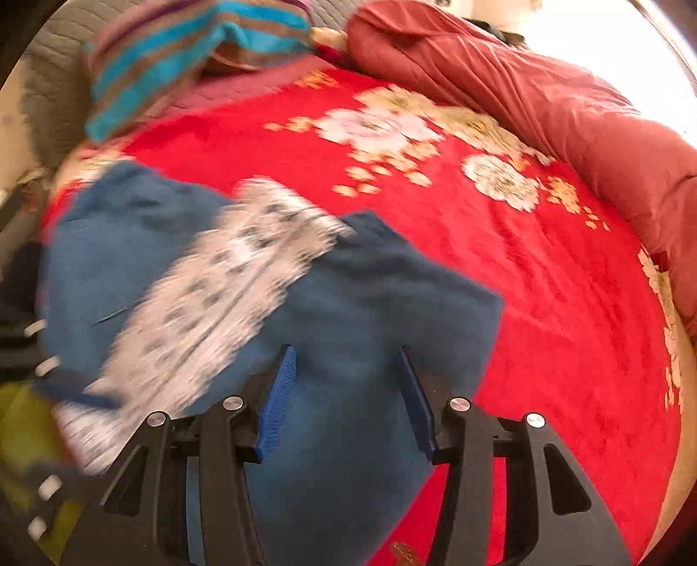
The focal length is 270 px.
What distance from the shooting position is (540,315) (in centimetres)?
15.9

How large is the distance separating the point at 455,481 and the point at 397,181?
0.773 feet

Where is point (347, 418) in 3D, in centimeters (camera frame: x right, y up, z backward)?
(0.1, -5.6, -10.5)

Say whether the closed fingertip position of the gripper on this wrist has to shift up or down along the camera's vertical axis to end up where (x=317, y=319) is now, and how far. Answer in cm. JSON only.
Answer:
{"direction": "up", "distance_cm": 2.2}

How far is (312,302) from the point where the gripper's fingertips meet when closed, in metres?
0.03

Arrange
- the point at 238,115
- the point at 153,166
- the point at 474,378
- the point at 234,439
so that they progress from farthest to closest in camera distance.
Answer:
1. the point at 238,115
2. the point at 153,166
3. the point at 474,378
4. the point at 234,439

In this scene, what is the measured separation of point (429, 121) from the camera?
333mm

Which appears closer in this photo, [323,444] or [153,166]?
[323,444]

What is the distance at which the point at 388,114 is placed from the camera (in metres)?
0.34

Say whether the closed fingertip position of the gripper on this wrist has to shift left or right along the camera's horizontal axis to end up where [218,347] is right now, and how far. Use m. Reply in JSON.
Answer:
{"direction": "left", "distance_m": 0.060}

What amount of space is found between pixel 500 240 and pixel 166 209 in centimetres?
27.8

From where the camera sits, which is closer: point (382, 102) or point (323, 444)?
point (323, 444)

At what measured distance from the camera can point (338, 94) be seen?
39.7 centimetres

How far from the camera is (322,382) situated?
0.11 meters

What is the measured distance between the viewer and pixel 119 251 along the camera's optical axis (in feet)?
0.48

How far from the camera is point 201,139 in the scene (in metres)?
0.29

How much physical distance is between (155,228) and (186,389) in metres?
0.13

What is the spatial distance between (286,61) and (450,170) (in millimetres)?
536

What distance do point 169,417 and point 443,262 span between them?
0.18 meters

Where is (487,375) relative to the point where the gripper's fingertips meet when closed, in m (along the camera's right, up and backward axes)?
(0.079, -0.013, -0.002)

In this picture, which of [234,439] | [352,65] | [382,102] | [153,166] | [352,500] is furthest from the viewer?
[352,65]

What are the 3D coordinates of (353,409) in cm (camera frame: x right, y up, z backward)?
(0.3, -5.3, -10.8)

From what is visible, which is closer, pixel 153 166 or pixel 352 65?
pixel 153 166

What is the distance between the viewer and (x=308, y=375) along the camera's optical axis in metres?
0.11

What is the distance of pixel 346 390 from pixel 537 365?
126mm

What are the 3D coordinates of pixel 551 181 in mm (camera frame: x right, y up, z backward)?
(295, 153, -276)

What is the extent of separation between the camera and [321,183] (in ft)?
0.73
